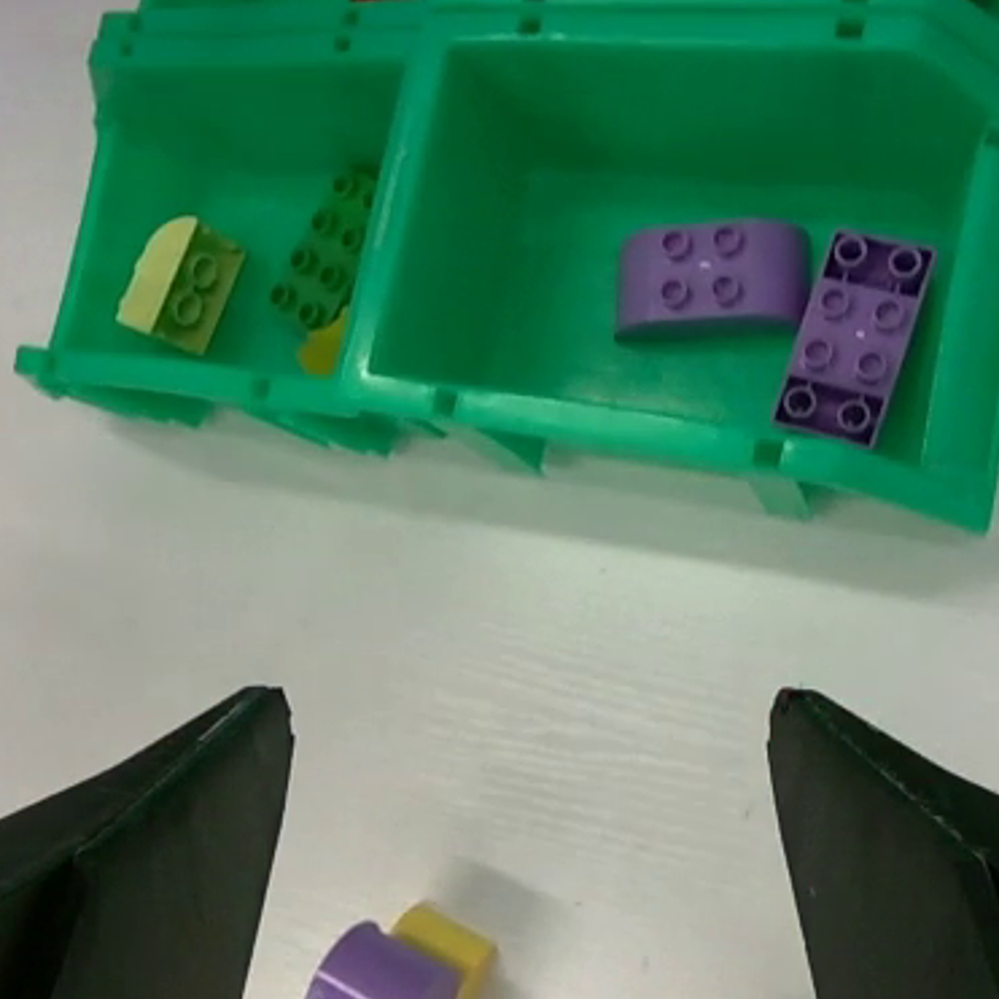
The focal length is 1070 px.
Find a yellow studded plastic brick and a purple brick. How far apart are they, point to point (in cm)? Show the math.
Yellow studded plastic brick: pixel (434, 933), depth ≈ 35.0 cm
Purple brick: pixel (690, 278), depth ≈ 33.1 cm
Gap in the image plane ≈ 22.6 cm
Depth gap = 35.0 - 33.1 = 1.9 cm
Distance = sqrt(gap in the image plane^2 + depth gap^2) = sqrt(22.6^2 + 1.9^2) = 22.7 cm
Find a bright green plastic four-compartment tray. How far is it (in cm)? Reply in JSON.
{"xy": [561, 103], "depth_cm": 32.8}
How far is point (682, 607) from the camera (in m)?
0.34
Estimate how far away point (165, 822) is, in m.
0.10
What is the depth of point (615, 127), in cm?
33.5
